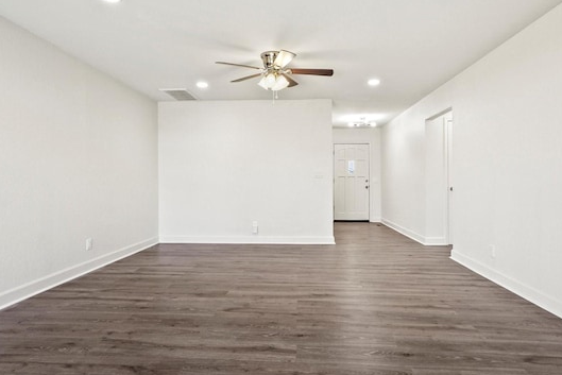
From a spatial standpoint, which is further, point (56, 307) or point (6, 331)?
point (56, 307)

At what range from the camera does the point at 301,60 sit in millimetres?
3309

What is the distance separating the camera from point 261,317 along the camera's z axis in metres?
2.35

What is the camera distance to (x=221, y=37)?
2.82 metres

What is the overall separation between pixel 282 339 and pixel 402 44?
2.93m

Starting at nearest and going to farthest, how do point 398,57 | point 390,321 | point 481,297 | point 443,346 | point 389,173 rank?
point 443,346, point 390,321, point 481,297, point 398,57, point 389,173

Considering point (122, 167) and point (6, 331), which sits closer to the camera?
point (6, 331)

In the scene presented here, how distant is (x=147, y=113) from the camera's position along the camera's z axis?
487 centimetres

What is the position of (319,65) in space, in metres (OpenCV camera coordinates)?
(0.46, -1.47, 3.46)

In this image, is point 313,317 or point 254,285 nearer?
point 313,317

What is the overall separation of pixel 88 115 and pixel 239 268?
2626mm

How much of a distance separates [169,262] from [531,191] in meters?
4.10

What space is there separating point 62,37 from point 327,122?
3.67 metres

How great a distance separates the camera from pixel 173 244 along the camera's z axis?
5096mm

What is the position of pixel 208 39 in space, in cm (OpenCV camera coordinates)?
(-71, -146, 287)

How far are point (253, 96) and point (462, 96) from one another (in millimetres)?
3026

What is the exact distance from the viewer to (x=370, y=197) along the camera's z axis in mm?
7955

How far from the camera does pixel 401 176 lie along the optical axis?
20.3 feet

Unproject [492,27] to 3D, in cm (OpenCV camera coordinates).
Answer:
(191, -145, 258)

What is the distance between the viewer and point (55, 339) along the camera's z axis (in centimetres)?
205

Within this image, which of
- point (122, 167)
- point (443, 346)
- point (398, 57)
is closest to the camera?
point (443, 346)

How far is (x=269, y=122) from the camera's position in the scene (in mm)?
5096

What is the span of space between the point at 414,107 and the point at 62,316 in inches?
225
